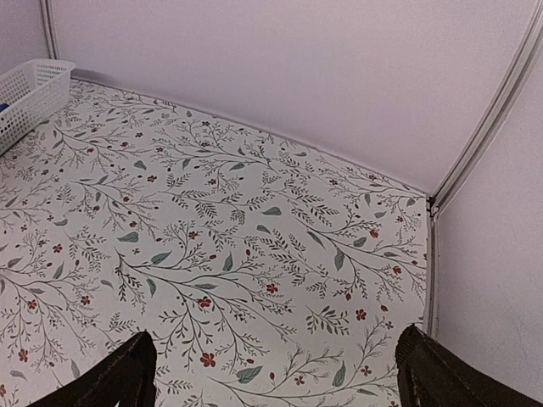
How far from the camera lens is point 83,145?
0.506m

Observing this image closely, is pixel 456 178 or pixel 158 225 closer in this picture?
pixel 158 225

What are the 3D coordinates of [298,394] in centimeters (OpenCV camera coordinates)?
(2.9, 22.1, 28.1)

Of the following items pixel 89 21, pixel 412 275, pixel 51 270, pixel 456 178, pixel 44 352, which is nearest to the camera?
pixel 44 352

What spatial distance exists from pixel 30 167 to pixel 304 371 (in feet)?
2.013

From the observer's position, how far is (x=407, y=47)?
0.409 m

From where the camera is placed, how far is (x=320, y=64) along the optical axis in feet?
1.613

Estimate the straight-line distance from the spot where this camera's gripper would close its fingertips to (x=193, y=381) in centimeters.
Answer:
25.3

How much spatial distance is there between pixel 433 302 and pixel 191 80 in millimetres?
659

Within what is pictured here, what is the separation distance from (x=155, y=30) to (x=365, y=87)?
0.479 m

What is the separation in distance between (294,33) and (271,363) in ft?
1.722

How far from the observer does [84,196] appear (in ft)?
1.386

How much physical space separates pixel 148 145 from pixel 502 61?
679 mm

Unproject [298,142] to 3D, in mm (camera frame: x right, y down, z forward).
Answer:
(55, -129, 615)

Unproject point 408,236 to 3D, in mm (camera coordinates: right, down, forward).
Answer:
(237, 62, 466)

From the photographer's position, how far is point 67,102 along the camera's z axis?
0.602m

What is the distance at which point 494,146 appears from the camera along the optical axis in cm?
41.2

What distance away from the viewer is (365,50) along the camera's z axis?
443 mm

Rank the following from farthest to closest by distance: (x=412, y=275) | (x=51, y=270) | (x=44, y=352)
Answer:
(x=412, y=275) → (x=51, y=270) → (x=44, y=352)

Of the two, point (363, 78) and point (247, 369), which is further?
point (363, 78)

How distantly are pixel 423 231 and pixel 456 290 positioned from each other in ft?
0.442

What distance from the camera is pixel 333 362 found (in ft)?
1.024

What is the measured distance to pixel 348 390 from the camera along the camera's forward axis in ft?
0.947

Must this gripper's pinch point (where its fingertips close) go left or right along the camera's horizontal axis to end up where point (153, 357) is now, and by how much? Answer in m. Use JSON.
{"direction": "left", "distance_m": 0.046}

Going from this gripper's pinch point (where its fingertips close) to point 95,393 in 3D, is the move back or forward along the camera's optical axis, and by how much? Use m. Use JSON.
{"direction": "back", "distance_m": 0.039}

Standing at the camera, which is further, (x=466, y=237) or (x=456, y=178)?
(x=456, y=178)

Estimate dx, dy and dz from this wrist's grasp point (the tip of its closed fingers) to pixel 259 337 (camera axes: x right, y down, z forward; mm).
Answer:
(-18, 112, 231)
